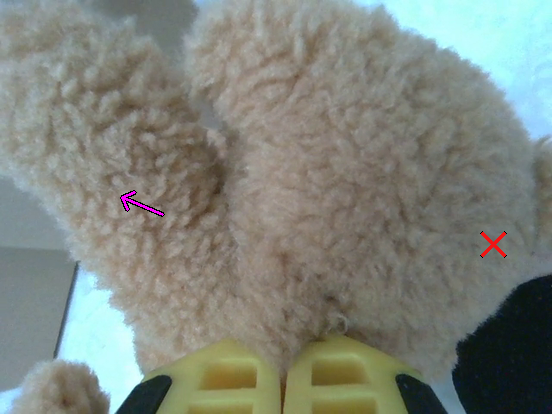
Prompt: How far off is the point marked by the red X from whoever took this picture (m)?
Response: 0.081 metres

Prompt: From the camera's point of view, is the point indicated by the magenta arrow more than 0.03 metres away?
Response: yes

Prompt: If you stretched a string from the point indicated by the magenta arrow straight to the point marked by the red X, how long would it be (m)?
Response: 0.085 metres

